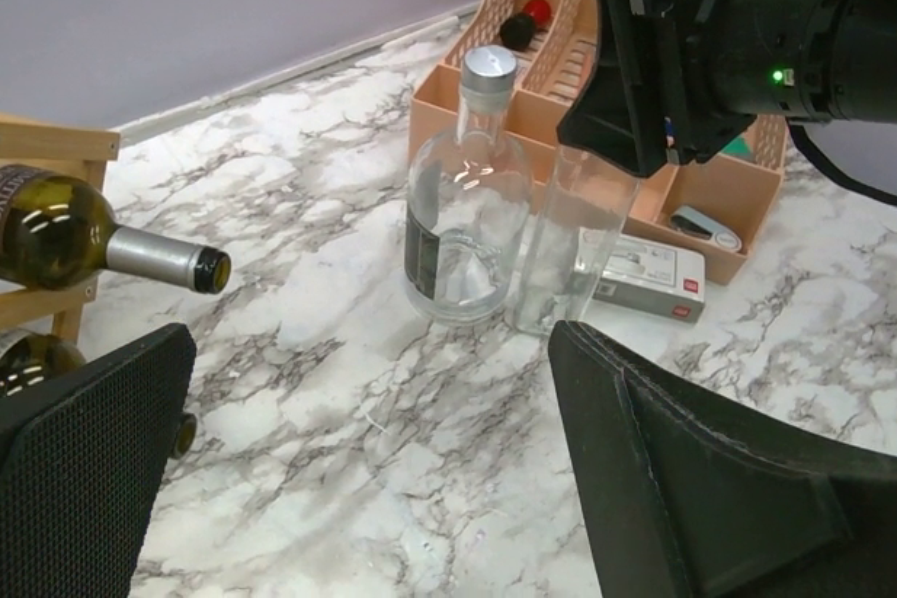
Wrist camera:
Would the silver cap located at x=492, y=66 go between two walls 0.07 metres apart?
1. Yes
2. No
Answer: 1
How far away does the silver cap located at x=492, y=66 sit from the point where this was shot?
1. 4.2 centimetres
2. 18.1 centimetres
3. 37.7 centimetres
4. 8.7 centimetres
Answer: 3
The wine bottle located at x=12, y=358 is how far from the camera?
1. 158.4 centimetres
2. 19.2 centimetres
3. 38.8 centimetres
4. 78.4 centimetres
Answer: 3
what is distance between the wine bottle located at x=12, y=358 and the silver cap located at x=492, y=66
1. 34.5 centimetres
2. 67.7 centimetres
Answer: 1
